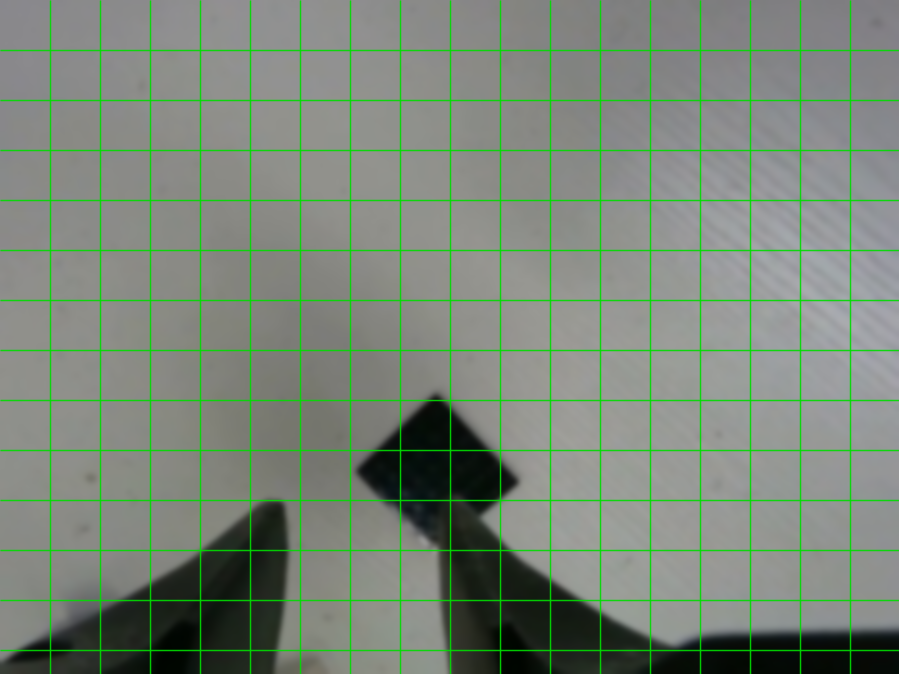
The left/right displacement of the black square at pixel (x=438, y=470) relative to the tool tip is 2.6 centimeters right.
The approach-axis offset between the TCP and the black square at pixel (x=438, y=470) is 8.8 centimeters.
